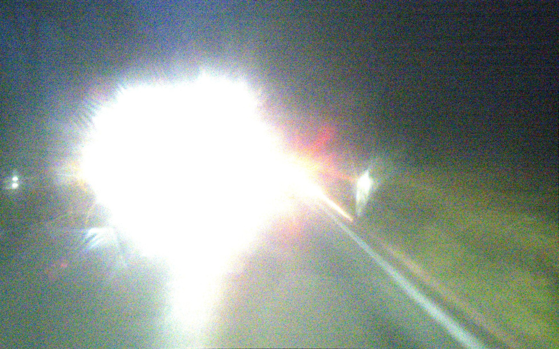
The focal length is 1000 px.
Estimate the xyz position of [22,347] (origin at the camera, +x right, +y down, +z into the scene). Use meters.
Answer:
(-2.04, 1.41, 7.98)

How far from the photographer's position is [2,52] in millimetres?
37562

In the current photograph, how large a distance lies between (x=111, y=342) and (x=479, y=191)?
1732 centimetres

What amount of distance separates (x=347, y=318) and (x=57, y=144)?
130 ft

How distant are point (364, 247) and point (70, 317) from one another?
842 cm

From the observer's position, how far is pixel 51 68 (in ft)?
156

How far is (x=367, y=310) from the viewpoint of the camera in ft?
34.0

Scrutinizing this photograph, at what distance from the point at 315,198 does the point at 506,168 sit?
20.9ft

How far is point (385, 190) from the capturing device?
26127 millimetres

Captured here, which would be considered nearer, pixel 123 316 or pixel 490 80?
pixel 123 316

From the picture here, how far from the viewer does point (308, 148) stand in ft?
92.8

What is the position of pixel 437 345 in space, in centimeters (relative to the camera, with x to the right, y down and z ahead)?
(132, 144, 824)

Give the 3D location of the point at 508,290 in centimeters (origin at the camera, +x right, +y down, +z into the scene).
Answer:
(220, 114, 953)

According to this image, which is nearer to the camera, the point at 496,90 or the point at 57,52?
the point at 496,90

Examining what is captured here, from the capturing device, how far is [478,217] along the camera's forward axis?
18.8m

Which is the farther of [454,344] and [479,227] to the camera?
[479,227]

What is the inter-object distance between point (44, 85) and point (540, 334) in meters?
41.9

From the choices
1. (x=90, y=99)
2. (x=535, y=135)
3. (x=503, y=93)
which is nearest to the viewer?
(x=535, y=135)

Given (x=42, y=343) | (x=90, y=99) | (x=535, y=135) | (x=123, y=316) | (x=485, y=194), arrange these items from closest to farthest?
(x=42, y=343) → (x=123, y=316) → (x=485, y=194) → (x=535, y=135) → (x=90, y=99)

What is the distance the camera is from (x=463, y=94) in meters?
41.0

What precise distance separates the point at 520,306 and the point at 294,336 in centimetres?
212

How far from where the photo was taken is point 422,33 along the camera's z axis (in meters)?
41.2

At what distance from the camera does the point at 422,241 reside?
15222 millimetres
